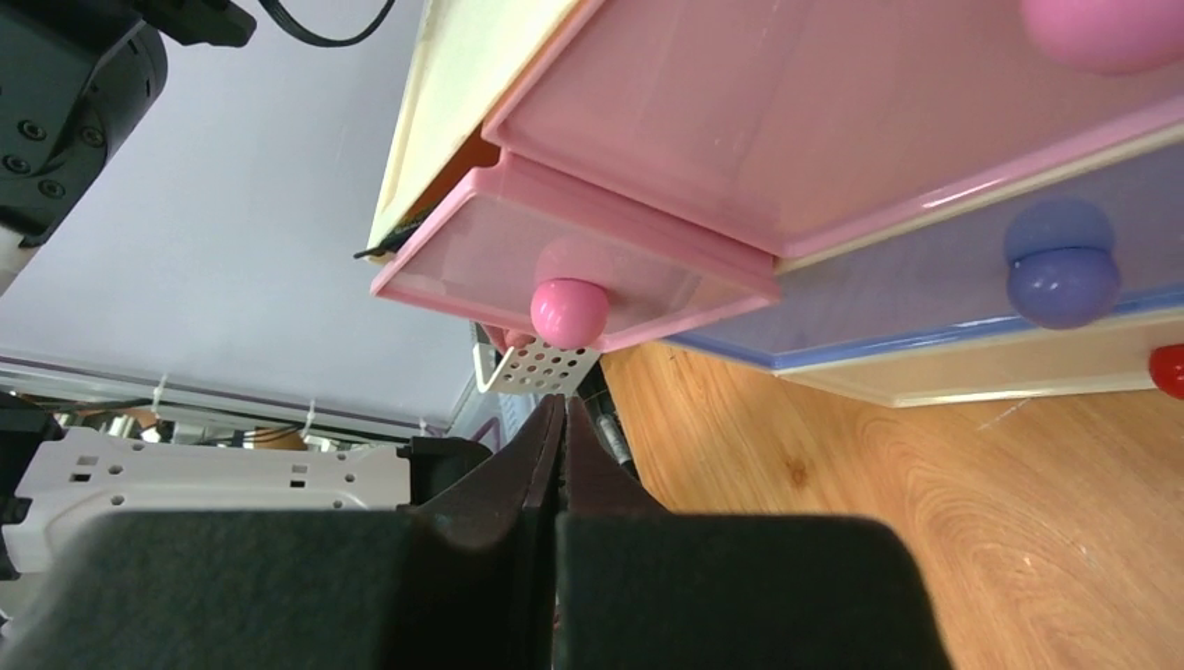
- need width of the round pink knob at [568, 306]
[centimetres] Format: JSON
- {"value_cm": 1.8}
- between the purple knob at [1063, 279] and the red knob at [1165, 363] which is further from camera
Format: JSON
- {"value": "red knob"}
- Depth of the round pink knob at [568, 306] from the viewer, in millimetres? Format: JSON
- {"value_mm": 140}
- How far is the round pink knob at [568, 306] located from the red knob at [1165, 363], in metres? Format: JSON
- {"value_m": 0.161}
